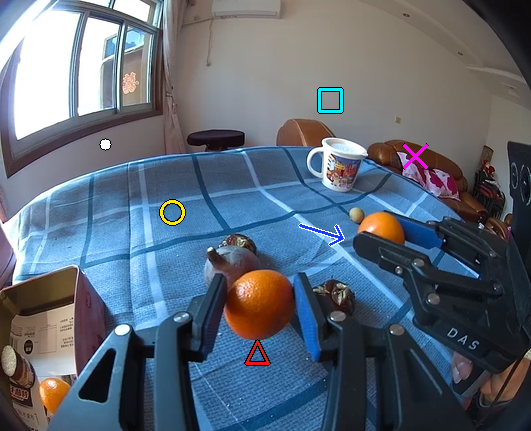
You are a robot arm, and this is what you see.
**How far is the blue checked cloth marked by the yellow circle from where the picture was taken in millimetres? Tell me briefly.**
I'd say 286 millimetres.

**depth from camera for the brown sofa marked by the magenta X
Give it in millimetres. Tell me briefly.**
Close to 1958 millimetres.

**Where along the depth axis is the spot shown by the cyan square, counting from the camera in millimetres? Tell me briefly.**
Around 1987 millimetres.

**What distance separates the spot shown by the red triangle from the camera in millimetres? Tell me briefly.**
Depth: 136 millimetres.

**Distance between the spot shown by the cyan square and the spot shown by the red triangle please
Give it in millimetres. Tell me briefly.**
Somewhere around 2601 millimetres.

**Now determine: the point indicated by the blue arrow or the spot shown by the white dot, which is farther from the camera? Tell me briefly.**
The spot shown by the white dot, it's more distant.

